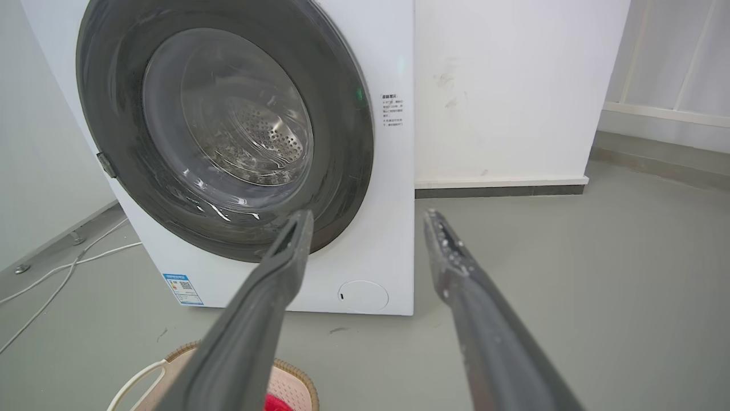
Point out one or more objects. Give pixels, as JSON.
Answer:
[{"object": "laundry basket", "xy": [179, 357]}]

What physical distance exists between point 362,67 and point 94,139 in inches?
19.06

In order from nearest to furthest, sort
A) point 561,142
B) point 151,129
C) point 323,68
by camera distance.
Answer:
point 323,68
point 151,129
point 561,142

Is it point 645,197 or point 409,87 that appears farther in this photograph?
point 645,197

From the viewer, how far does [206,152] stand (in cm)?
54.4

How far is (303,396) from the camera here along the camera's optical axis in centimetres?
44.1

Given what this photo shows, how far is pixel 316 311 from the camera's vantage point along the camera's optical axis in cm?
73.1

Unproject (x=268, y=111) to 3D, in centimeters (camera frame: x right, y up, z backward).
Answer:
(-16.2, 15.8, -48.4)

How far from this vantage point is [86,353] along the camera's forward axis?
0.671m

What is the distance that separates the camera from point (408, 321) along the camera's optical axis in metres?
0.680

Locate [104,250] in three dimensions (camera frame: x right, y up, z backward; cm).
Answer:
(-101.7, -18.6, -107.0)

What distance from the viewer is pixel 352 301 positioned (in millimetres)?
654

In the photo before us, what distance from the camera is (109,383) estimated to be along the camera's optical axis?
1.958 feet

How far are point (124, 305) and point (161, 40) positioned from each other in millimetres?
794

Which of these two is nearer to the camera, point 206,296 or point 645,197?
point 206,296

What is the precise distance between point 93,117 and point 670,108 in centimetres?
194.4

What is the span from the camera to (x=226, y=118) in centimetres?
50.7

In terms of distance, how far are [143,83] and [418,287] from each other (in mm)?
738
